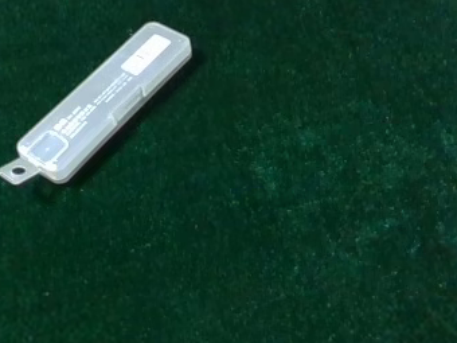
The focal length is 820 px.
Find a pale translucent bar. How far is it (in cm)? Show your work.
Pixel: (97, 104)
Edges: (75, 88), (118, 131)
Apparent size = sqrt((118 - 75)**2 + (131 - 88)**2) = 61 px
True size ~ 3.9 cm
Depth = focal length * true size / apparent size = 820 * 3.9 / 61 = 52.4 cm
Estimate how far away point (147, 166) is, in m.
0.481
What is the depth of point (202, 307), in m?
0.421
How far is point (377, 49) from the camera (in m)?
0.536
